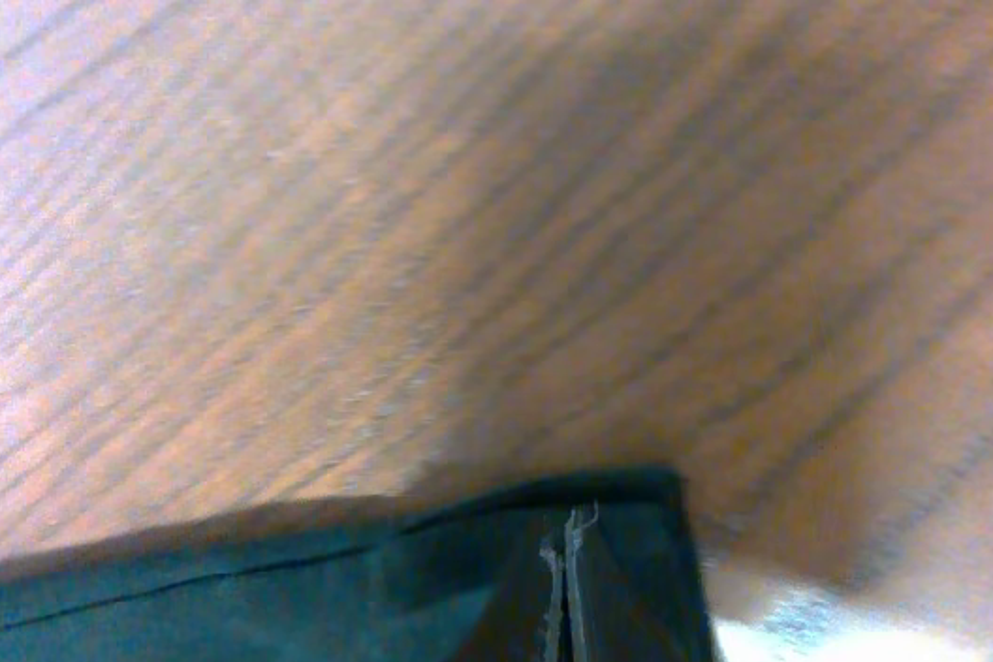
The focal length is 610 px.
> Can you confirm the jaws are lined up with the dark fabric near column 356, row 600 to within 3.3cm?
Options: No | Yes
No
> How far forward is the dark fabric, measured from the fingertips along where the gripper points?
1.4cm.
